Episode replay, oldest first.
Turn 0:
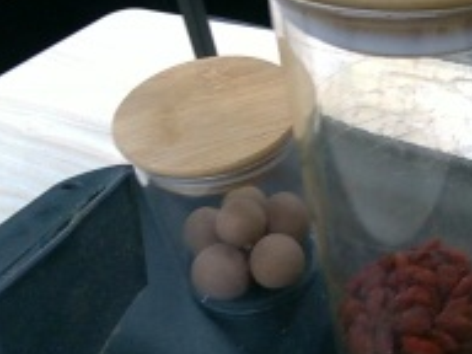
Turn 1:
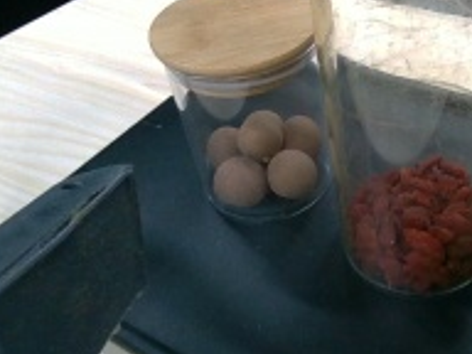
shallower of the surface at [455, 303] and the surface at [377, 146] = The surface at [377, 146]
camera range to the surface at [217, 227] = 0.254 m
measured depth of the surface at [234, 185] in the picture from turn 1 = 0.234 m
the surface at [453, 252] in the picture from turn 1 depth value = 0.184 m
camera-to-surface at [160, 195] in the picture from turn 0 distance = 0.192 m
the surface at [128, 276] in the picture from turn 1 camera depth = 0.095 m
